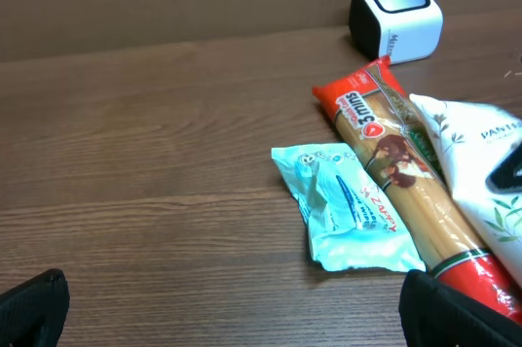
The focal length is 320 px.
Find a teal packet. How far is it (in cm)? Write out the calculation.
Position in the image: (359, 237)
Endpoints: (306, 226), (384, 195)
Size in pixels = √((384 - 306)² + (226 - 195)²) = 84 px
Physical size ≈ 6.7 cm
Distance from the camera = focal length · physical size / size in pixels = 320 · 6.7 / 84 = 25.5 cm
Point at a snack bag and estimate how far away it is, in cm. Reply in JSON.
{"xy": [476, 132], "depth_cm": 24.4}
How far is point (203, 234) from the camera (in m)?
0.277
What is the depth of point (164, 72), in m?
0.503
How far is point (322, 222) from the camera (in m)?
0.245
